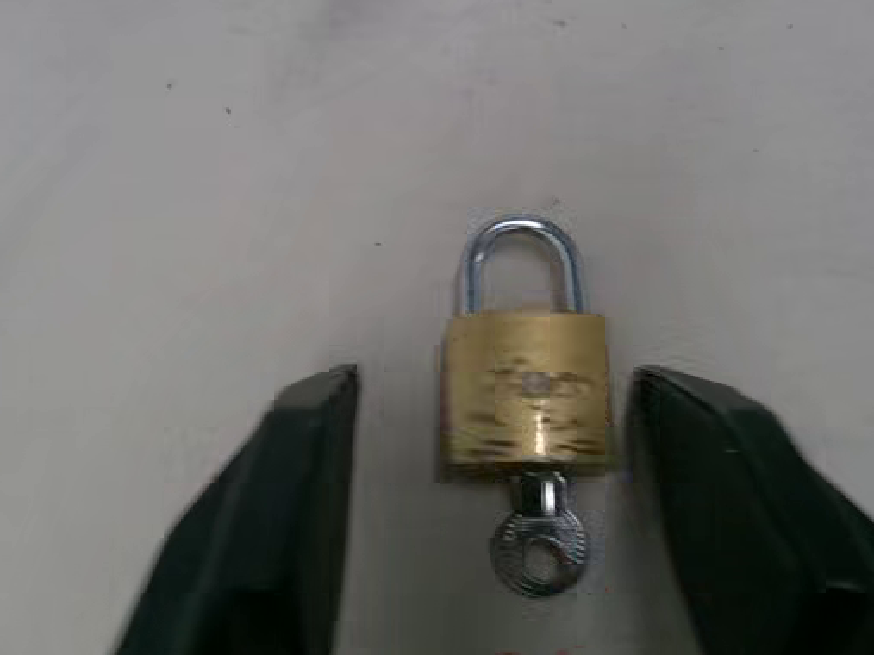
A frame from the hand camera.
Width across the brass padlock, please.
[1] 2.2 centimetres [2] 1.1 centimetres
[1]
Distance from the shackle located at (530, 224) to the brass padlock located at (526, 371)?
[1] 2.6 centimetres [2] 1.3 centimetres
[1]
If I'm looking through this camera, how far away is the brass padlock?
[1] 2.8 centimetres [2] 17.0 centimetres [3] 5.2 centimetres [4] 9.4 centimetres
[4]
